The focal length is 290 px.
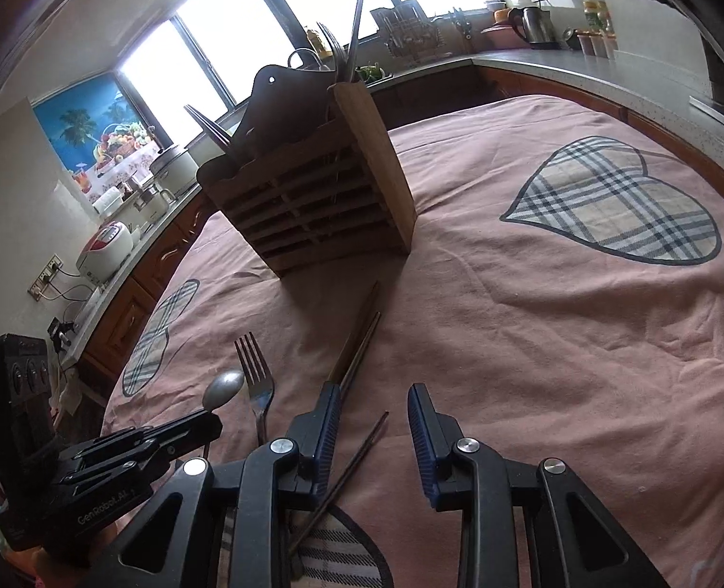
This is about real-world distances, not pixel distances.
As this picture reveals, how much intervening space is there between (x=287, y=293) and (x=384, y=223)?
110 mm

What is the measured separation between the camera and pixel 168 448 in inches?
4.76

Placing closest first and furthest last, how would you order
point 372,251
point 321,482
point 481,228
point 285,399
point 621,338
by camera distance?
point 321,482 < point 621,338 < point 285,399 < point 481,228 < point 372,251

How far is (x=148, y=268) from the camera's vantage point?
0.982 metres

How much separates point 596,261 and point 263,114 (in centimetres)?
28.4

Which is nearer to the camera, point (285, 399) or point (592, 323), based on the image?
point (592, 323)

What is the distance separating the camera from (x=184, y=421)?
0.140 m

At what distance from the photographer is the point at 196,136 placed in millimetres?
1825

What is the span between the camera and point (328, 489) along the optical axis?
12.6 centimetres

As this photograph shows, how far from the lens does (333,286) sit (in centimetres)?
23.9

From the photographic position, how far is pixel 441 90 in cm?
98.4

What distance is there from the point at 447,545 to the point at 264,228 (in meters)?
0.259

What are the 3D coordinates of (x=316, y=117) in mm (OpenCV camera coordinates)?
(-38, -145, 208)

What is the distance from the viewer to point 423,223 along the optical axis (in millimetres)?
247

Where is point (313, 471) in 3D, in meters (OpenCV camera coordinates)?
(-0.014, 0.048, 0.069)

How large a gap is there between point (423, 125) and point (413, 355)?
17.39 inches

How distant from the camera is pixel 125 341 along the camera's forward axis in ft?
2.686

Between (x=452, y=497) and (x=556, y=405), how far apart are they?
0.080m

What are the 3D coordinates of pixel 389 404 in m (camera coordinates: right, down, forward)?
(0.014, 0.058, 0.147)

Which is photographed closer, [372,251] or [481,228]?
[481,228]

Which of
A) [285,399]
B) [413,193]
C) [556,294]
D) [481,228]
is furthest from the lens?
[413,193]

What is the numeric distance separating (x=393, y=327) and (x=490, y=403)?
0.260ft

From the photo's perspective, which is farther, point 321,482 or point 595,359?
point 595,359
